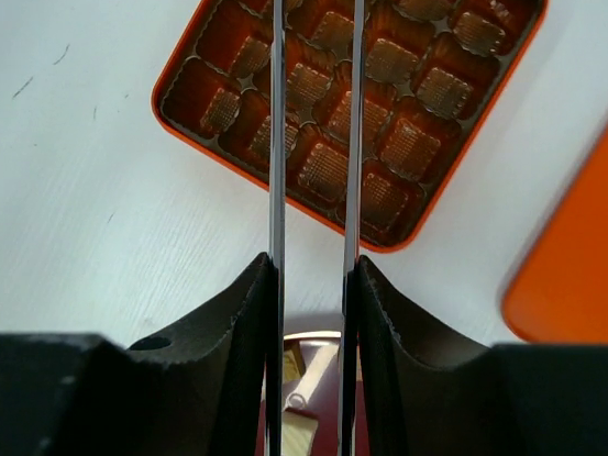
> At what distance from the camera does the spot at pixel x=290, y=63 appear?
About 11.8 in.
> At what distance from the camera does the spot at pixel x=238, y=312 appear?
About 3.7 in.
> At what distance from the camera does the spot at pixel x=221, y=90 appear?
About 12.3 in.
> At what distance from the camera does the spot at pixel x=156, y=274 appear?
About 12.9 in.
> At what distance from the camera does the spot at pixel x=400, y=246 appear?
About 9.6 in.
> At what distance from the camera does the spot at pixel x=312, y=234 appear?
About 12.2 in.
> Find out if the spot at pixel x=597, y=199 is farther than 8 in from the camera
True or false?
True.
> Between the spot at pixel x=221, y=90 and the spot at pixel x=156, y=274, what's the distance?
About 5.7 in.
